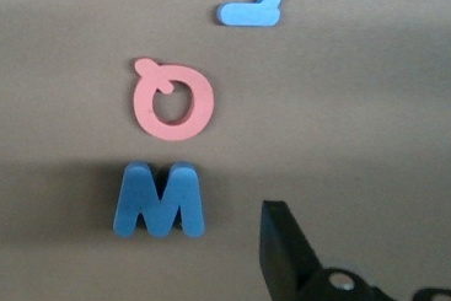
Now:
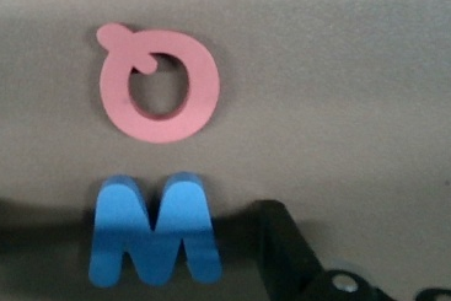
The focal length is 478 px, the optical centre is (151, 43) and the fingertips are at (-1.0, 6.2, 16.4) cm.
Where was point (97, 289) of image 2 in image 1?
[116, 238]
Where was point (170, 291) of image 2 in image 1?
[166, 239]
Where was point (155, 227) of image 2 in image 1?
[162, 198]
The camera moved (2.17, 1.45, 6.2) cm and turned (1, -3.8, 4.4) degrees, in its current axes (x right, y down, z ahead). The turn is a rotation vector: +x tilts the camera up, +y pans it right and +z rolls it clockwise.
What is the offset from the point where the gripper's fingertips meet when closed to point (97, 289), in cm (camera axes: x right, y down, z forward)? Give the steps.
In image 1: (116, 238)
Lens distortion: small
Corrected for the turn = (116, 238) rotated by (-1, 3.8, -4.4) degrees = (163, 248)
Shift in x = 163 - 97 = 66 px
Pixels from centre = 163 - 151 = 12 px
Depth = (focal length * move right - pixels from centre * move ahead) / shift = (478 * 2.17 - 12 * 6.2) / 66 = (1037.26 - 74.4) / 66 = 962.86 / 66 = 14.6 cm
Right of the camera = (x - centre x) * depth / focal length = (97 - 151) * 14.6 / 478 = -1.6 cm
Down from the camera = (y - centre y) * depth / focal length = (289 - 43) * 14.6 / 478 = 7.5 cm
From the fingertips = (right, down, depth) - fingertips = (-1.6, 7.5, 14.6) - (-1.0, 6.2, 16.4) = (-0.6, 1.3, -1.8) cm
Would the fingertips close on that exact spot? maybe
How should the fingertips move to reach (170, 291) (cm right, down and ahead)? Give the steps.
In image 1: (166, 239)
Lens distortion: small
Corrected for the turn = (166, 239) rotated by (-1, 3.8, -4.4) degrees = (214, 247)
Shift in x = 214 - 170 = 44 px
Pixels from centre = 214 - 151 = 63 px
Depth = (focal length * move right - pixels from centre * move ahead) / shift = (478 * 2.17 - 63 * 6.2) / 44 = (1037.26 - 390.6) / 44 = 646.66 / 44 = 14.7 cm
Right of the camera = (x - centre x) * depth / focal length = (170 - 151) * 14.7 / 478 = 0.6 cm
Down from the camera = (y - centre y) * depth / focal length = (291 - 43) * 14.7 / 478 = 7.6 cm
From the fingertips = (right, down, depth) - fingertips = (0.6, 7.6, 14.7) - (-1.0, 6.2, 16.4) = (1.6, 1.4, -1.7) cm
Would the fingertips close on that exact spot? maybe
